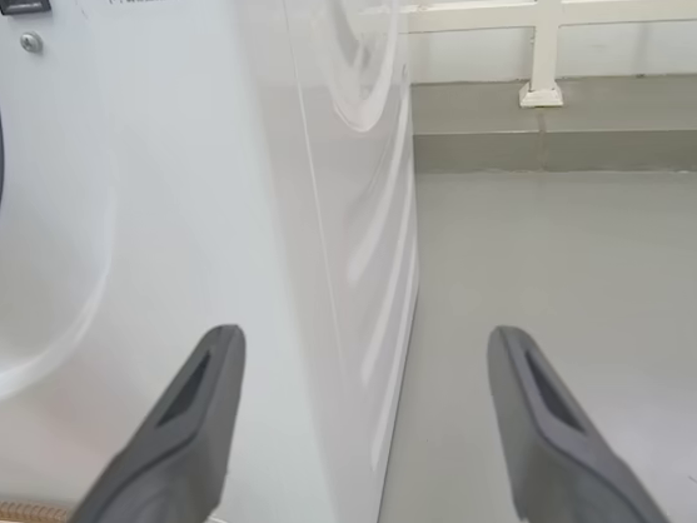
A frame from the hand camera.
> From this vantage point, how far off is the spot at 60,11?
The camera is 10.1 inches from the spot at 60,11.
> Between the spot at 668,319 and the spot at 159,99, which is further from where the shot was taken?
The spot at 668,319 lies farther out.
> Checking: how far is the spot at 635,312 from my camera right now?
The camera is 30.2 inches from the spot at 635,312.
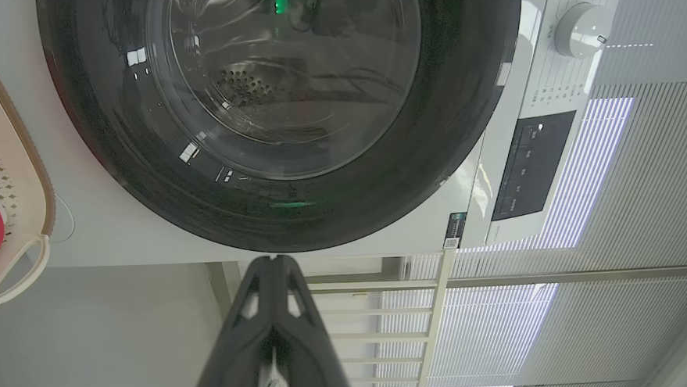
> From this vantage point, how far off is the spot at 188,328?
The camera is 52.9 inches from the spot at 188,328.
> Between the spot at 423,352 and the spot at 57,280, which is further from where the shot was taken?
The spot at 423,352 lies farther out.
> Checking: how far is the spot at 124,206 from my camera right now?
The camera is 20.3 inches from the spot at 124,206.
